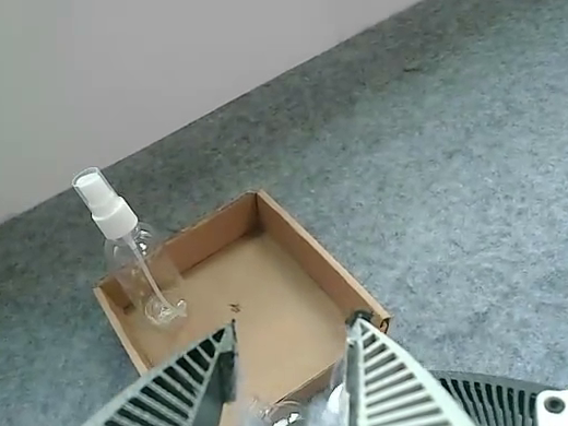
Operator: If this photo were rotated a quarter turn clockwise, which part would the bottle at pixel (143, 268) end up in, top or bottom?
Robot: Top.
Operator: To push the bottle at pixel (143, 268) off the farther of the photo's left and right edges, which side of it do I poke, left or right?
Robot: Left.
